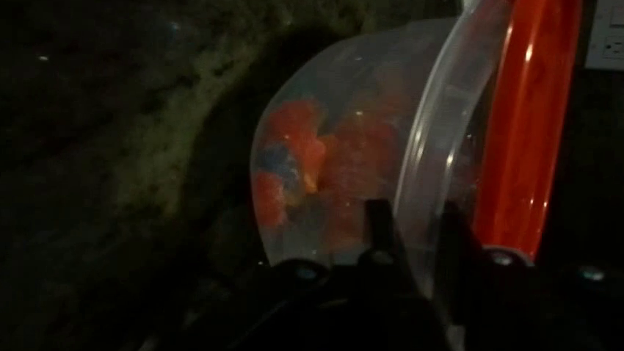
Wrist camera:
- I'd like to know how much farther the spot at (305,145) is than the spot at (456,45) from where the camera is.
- 0.036 metres
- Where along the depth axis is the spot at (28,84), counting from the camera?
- 0.169 metres
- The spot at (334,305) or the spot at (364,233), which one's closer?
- The spot at (334,305)
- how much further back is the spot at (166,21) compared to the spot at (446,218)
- 0.062 metres
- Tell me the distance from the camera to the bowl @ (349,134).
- 0.181 metres
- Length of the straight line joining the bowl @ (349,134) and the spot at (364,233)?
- 0.038 metres
